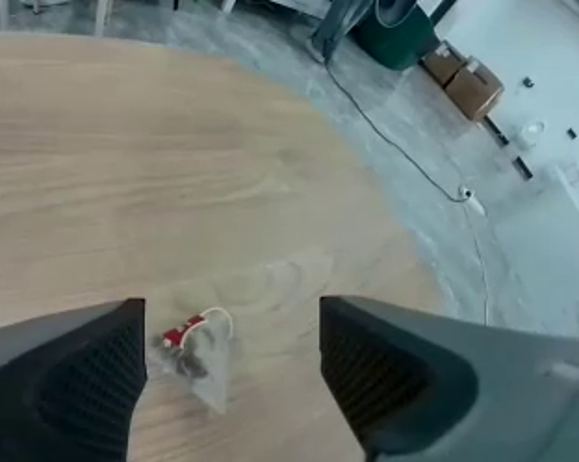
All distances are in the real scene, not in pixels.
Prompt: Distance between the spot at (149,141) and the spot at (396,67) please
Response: 308.4 cm

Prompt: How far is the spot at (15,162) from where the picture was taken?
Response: 13.0 cm

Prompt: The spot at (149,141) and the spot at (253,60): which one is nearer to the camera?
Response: the spot at (149,141)

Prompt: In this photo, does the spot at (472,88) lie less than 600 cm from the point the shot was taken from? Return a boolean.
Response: true

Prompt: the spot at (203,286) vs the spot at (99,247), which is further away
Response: the spot at (203,286)

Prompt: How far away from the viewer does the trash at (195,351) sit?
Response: 15.8 cm

